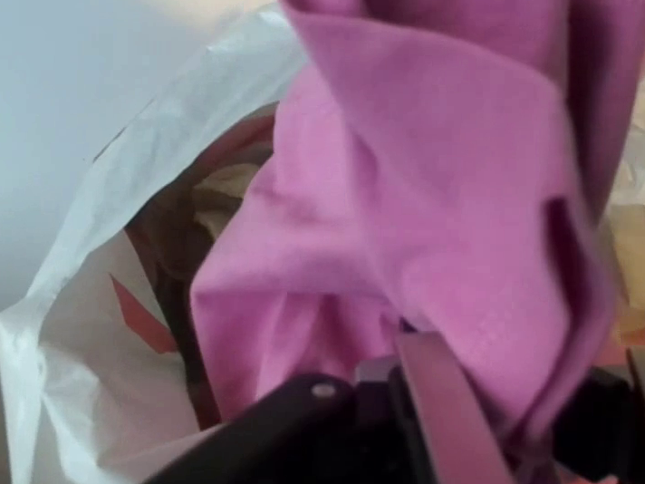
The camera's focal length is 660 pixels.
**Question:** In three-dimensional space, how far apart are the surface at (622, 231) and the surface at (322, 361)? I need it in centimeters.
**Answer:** ~24.1 cm

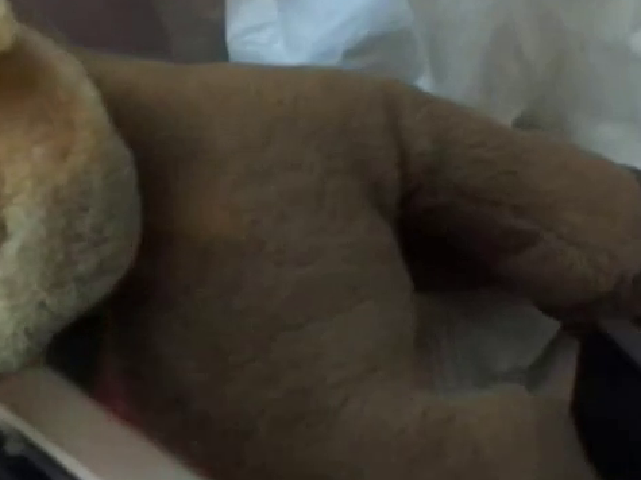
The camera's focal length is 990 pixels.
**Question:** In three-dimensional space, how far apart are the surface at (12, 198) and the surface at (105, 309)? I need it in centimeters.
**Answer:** ~2.6 cm

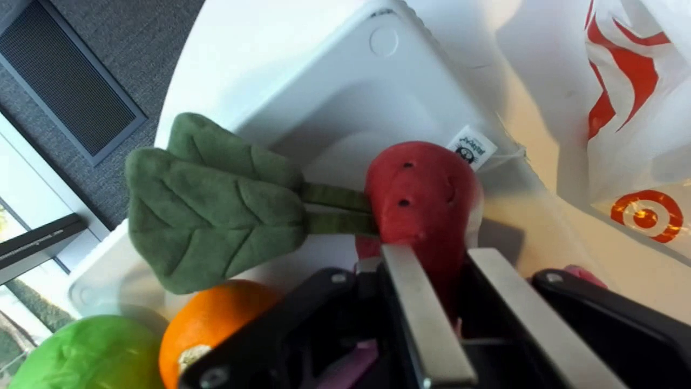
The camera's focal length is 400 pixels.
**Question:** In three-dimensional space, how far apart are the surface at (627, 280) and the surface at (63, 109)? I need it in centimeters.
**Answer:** ~138.3 cm

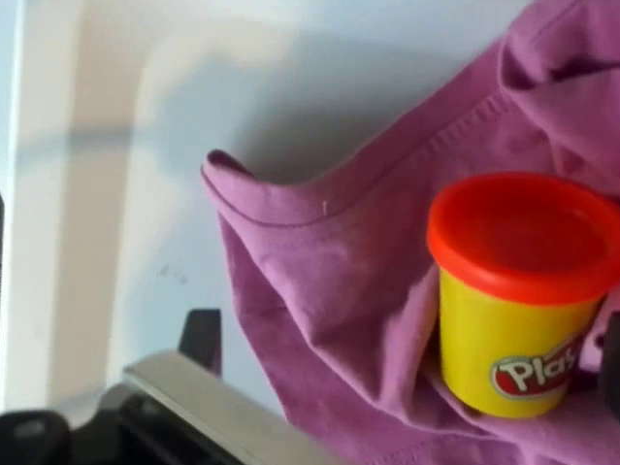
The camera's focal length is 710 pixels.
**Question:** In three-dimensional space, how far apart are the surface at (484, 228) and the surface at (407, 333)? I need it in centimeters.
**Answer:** ~4.2 cm

